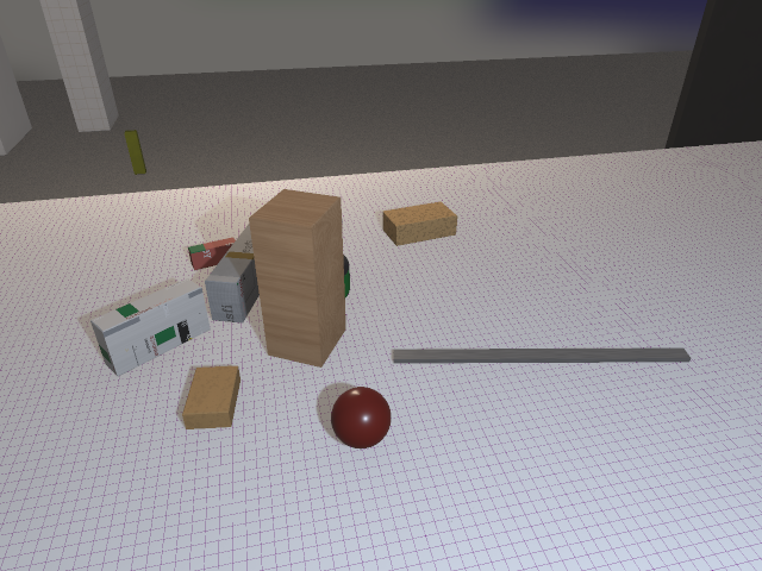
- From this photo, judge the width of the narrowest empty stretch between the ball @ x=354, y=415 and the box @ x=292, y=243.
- ~6.3 cm
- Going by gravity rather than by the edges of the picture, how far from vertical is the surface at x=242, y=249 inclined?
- ~90 degrees
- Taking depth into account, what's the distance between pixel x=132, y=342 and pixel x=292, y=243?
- ~16.6 cm
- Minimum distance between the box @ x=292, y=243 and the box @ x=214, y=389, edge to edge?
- ~3.5 cm
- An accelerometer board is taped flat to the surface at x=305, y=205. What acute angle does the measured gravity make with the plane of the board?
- ~90 degrees
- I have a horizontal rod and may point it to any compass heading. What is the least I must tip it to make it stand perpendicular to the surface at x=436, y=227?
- ~0 degrees
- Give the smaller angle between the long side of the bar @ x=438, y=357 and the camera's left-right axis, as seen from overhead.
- ~1 degree
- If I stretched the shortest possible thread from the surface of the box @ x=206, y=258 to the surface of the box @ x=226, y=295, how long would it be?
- ~1.4 cm
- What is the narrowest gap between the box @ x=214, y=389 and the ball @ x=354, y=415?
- ~7.6 cm
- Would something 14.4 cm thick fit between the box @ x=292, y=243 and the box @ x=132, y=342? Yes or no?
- no
